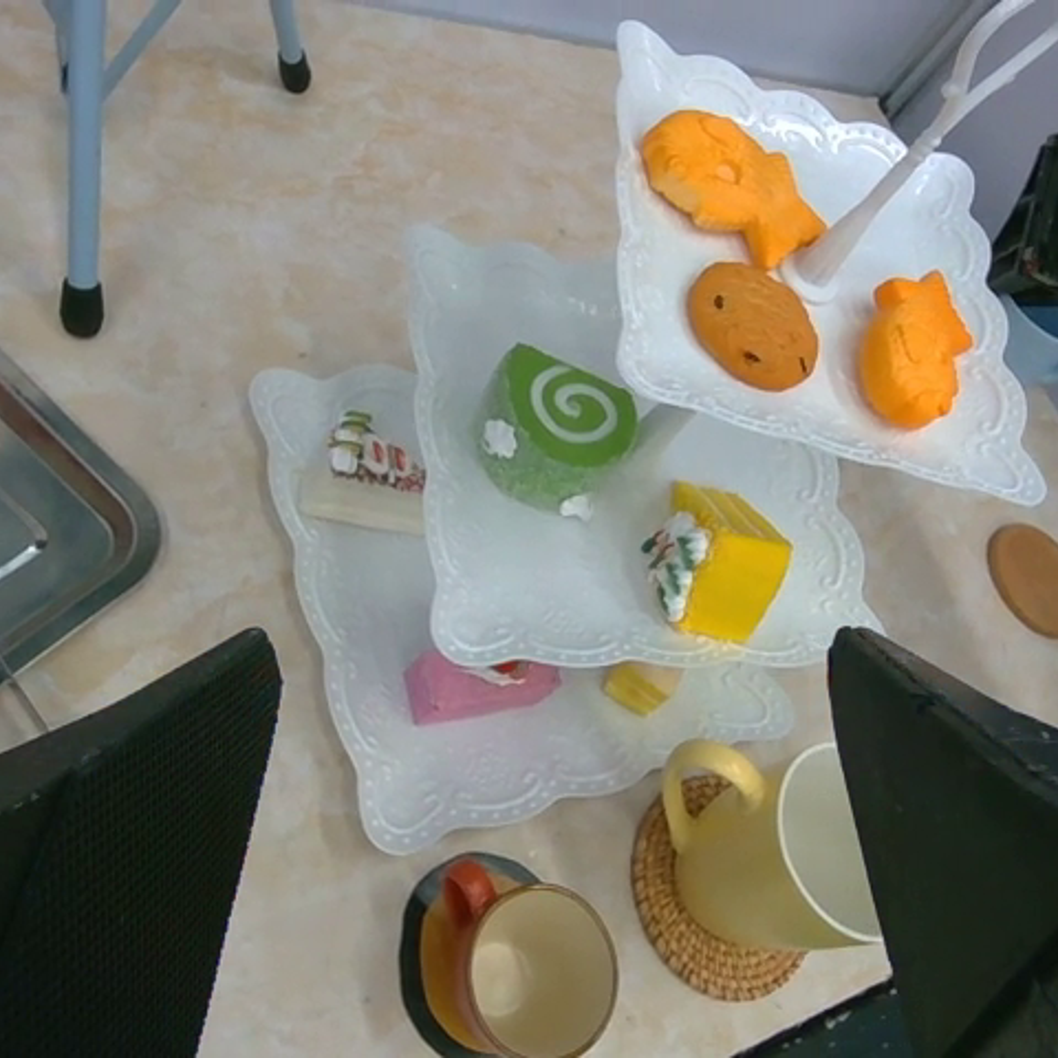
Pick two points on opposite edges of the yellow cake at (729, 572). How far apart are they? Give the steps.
Actual size ≈ 5.0 cm
Edge pixels: (652, 536), (774, 594)
Size in the image = √((774 - 652)² + (594 - 536)²) = 135 px
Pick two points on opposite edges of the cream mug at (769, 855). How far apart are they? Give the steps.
Actual size ≈ 8.1 cm
Edge pixels: (755, 766), (784, 949)
Size in the image = √((784 - 755)² + (949 - 766)²) = 185 px
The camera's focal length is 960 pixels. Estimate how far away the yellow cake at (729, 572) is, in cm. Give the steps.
Depth = focal length × actual size / size in the image = 960 × 5.0 / 135 = 35.6 cm
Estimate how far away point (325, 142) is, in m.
0.602
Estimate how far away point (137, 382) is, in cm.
47.1
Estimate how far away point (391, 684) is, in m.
0.447
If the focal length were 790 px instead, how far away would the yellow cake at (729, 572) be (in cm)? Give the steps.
Depth = focal length × actual size / size in the image = 790 × 5.0 / 135 = 29.3 cm
